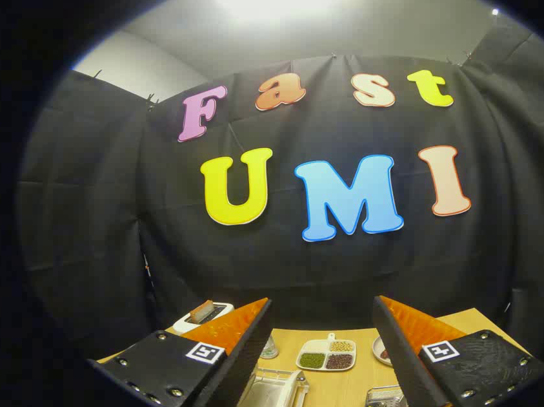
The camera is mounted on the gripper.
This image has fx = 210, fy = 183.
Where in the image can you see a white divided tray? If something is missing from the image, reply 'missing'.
x=326, y=355
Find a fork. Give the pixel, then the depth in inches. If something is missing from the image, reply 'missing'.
missing
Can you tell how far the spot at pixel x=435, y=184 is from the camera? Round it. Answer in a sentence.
The spot at pixel x=435, y=184 lies at roughly 22 in from the camera.
